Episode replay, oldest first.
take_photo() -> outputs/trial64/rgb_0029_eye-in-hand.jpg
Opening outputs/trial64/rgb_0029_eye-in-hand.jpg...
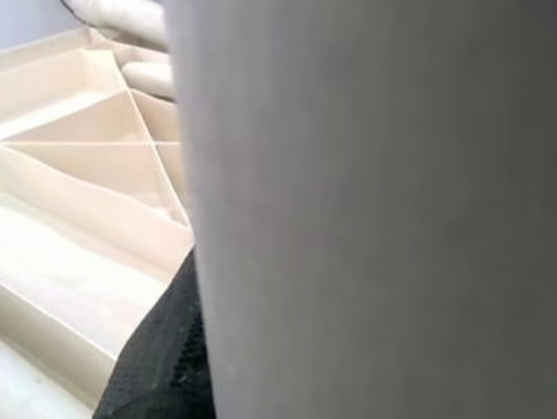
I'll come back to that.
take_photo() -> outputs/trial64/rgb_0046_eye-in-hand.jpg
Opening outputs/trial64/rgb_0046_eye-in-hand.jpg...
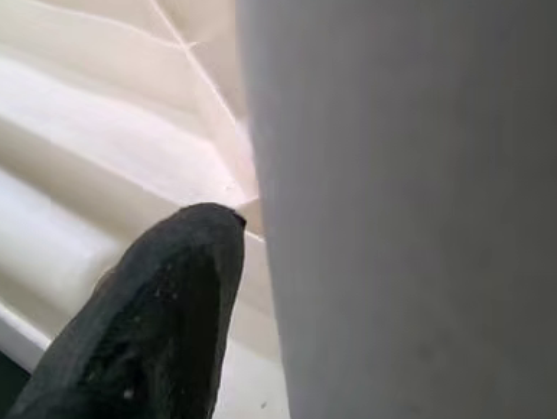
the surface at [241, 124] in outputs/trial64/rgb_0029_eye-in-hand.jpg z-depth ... 2 in
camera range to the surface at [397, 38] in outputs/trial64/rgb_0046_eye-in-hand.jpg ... 2 in
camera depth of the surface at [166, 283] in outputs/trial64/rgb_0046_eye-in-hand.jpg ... 3 in
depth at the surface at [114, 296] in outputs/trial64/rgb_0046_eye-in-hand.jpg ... 3 in
